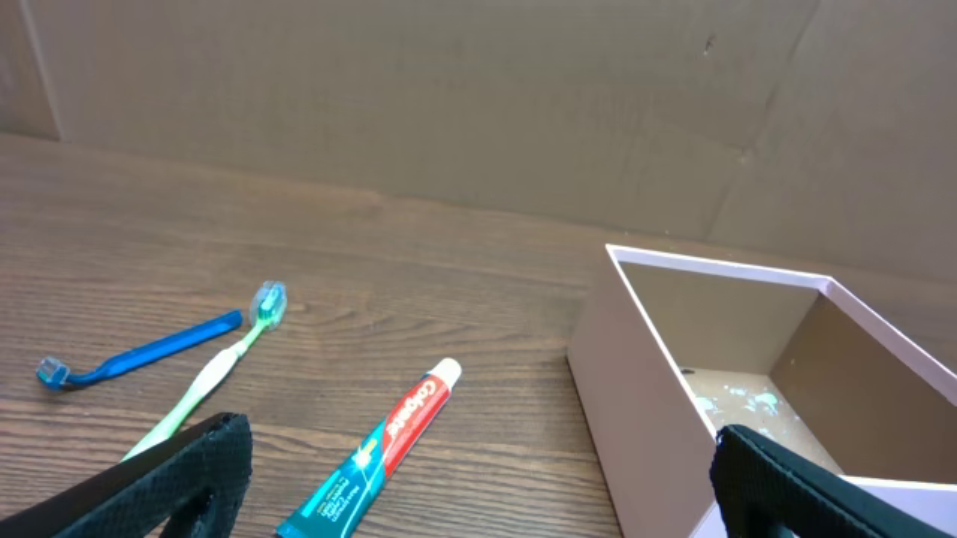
### To touch the toothpaste tube near column 331, row 514, would the camera have to travel farther than the green toothbrush near column 266, row 308 is from it?
no

### Going by the picture, should the toothpaste tube near column 331, row 514 be shifted right or left to make it more off-centre?
left

